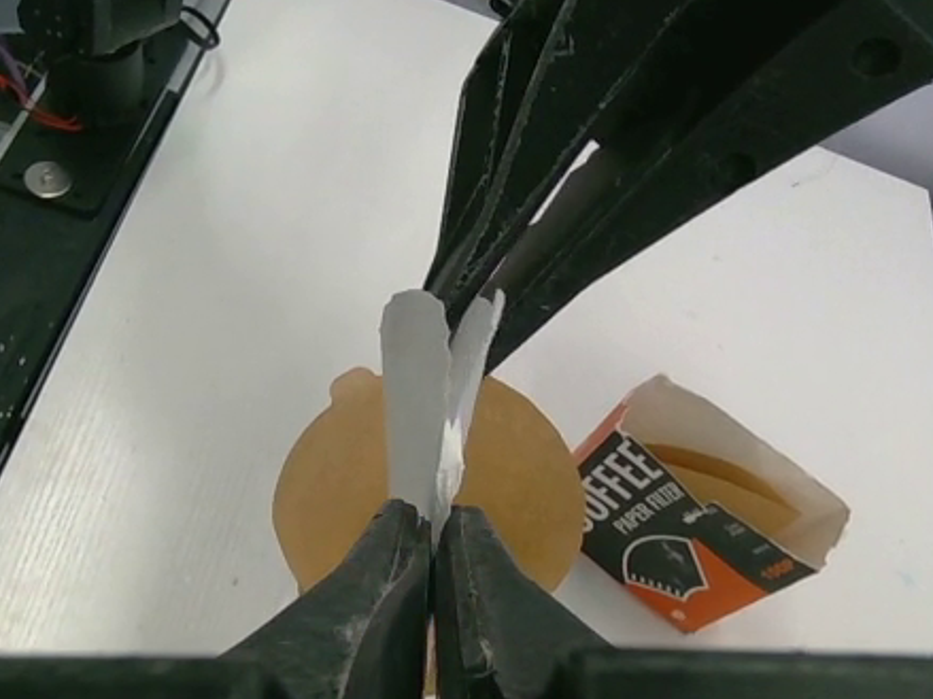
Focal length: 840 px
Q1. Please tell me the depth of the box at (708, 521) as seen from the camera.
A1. About 458 millimeters

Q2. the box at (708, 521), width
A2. About 136 millimeters

